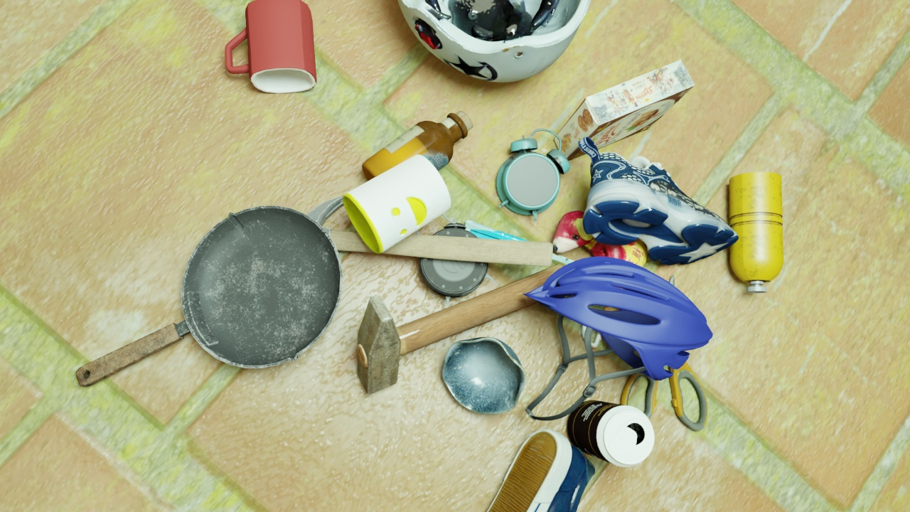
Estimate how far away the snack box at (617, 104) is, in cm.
88.0
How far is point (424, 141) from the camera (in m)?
0.837
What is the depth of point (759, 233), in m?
0.888
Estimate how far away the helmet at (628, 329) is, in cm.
81.6
